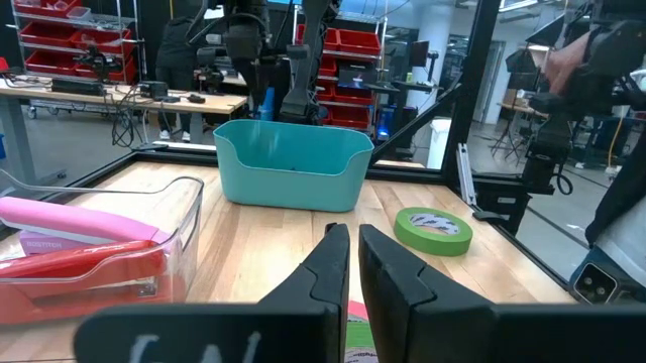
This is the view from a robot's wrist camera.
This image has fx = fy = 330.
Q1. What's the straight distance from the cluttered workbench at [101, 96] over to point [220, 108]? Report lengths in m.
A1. around 0.689 m

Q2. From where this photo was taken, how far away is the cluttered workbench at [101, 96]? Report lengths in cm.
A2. around 189.2 cm

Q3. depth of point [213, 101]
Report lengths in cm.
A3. around 215.7 cm

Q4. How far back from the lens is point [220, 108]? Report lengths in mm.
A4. around 1945 mm

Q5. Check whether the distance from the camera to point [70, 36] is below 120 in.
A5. no

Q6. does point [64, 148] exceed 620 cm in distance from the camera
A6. no

